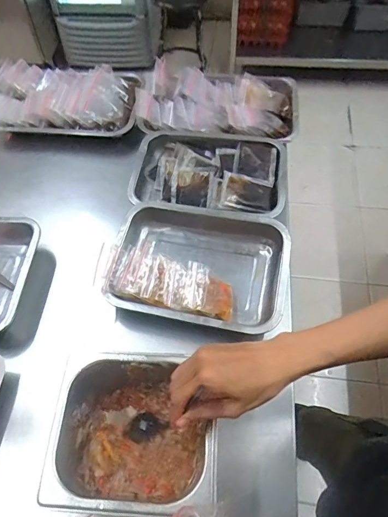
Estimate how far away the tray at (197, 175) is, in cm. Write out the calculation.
Edge pixels: (136, 168), (286, 183)
True size ≈ 26.7 cm
Size in pixels = sqrt((286 - 136)^2 + (183 - 168)^2) = 151 px
Focal length ≈ 390 px
Depth = focal length * true size / size in pixels = 390 * 26.7 / 151 = 69.0 cm
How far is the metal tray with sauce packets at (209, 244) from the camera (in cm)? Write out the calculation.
Edge pixels: (117, 241), (289, 275)
True size ≈ 26.6 cm
Size in pixels = sqrt((289 - 117)^2 + (275 - 241)^2) = 175 px
Depth = focal length * true size / size in pixels = 390 * 26.6 / 175 = 59.3 cm
